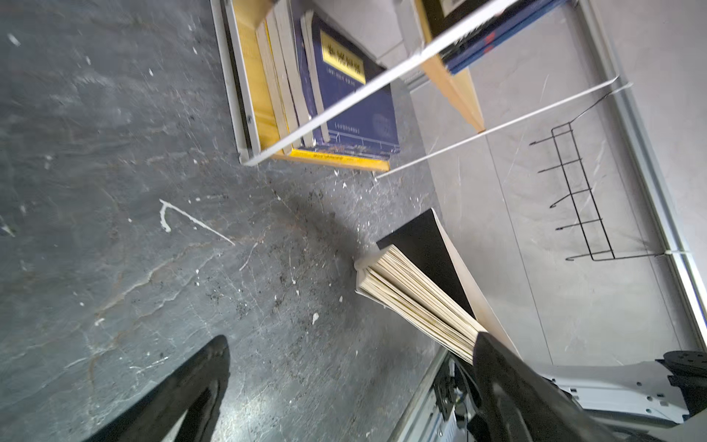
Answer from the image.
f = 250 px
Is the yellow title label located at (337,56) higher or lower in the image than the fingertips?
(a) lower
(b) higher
b
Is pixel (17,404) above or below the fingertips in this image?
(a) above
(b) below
b
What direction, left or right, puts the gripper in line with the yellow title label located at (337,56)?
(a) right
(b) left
b
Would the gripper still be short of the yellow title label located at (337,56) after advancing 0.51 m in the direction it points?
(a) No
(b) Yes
a
